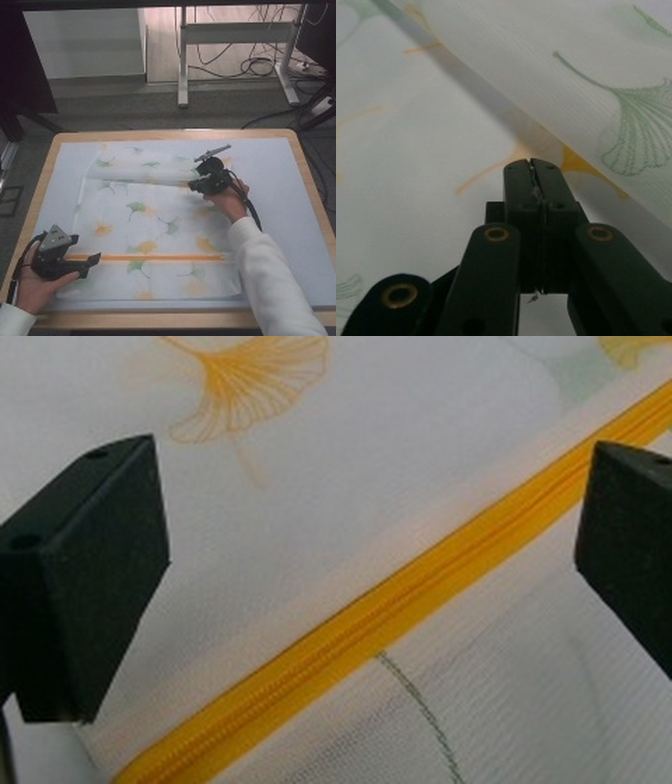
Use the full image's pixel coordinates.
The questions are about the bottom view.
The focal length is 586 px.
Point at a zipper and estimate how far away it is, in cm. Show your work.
Pixel: (463, 570)
Edge pixels: (504, 499), (534, 539)
Size in the image = sqrt((534 - 504)**2 + (539 - 499)**2) = 50 px
Actual size ~ 1.2 cm
Distance from the camera = focal length * actual size / size in the image = 586 * 1.2 / 50 = 14.1 cm
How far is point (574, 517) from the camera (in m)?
0.14
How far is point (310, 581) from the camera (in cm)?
13.0
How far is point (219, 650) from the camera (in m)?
0.12
